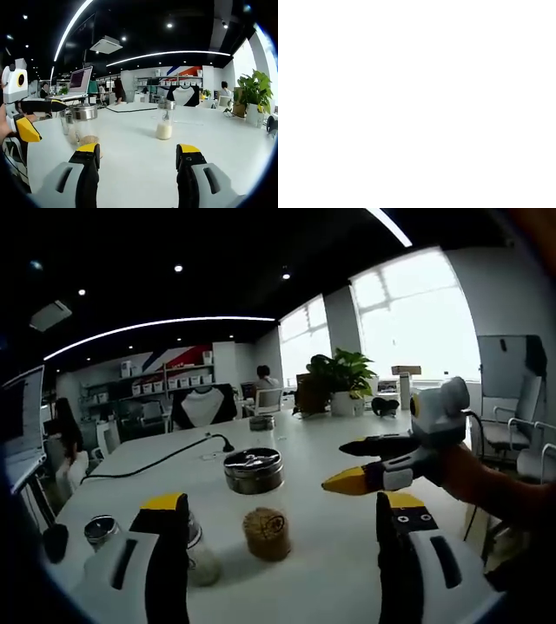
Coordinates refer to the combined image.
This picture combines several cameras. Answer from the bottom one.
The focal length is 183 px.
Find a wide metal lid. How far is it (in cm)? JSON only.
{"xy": [252, 470], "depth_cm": 13.7}
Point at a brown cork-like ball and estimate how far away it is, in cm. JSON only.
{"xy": [267, 533], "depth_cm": 14.6}
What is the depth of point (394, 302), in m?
1.81
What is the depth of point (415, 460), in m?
0.15
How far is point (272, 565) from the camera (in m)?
0.15
